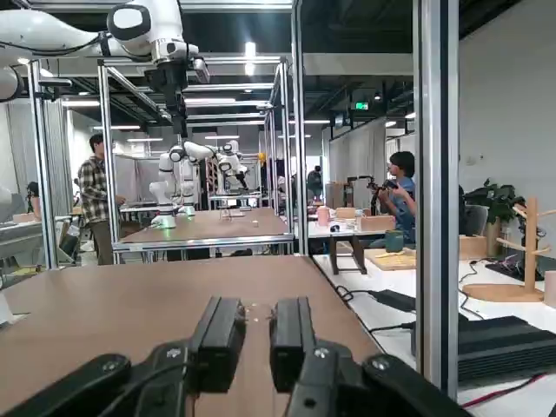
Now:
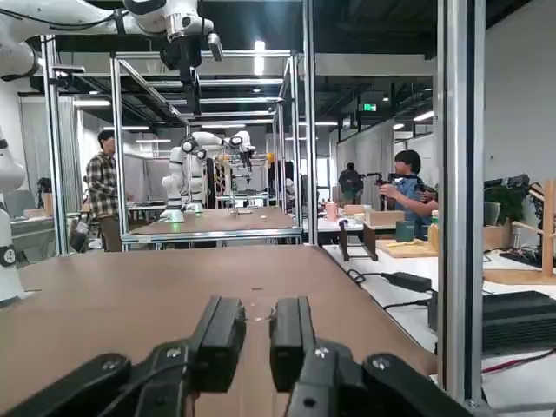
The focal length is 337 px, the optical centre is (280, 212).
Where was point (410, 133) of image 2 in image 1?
[402, 130]
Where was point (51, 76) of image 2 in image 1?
[37, 90]
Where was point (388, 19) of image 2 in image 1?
[379, 19]
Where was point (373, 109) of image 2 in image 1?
[365, 107]
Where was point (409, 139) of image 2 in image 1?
[402, 136]
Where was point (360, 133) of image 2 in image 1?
[353, 130]
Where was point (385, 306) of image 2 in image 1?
[371, 329]
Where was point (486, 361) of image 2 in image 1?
[466, 394]
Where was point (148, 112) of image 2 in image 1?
[140, 111]
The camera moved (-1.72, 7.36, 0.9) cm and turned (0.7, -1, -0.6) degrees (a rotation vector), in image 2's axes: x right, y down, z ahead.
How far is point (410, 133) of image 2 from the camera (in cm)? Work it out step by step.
Same point in image 1: (402, 130)
Lens distortion: small
Without the rotation = (402, 130) rotated by (-0.7, 1, 0.6) degrees = (409, 135)
Shift in y = 135 - 133 = 2 px, too small to triangulate
Estimated depth ≈ 641.0 cm
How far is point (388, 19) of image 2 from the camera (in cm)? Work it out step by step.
Same point in image 1: (379, 19)
Lens distortion: small
Without the rotation = (379, 19) rotated by (-0.7, 1, 0.6) degrees = (387, 24)
Shift in y = 24 - 19 = 5 px, too small to triangulate
Estimated depth ≈ 469.2 cm
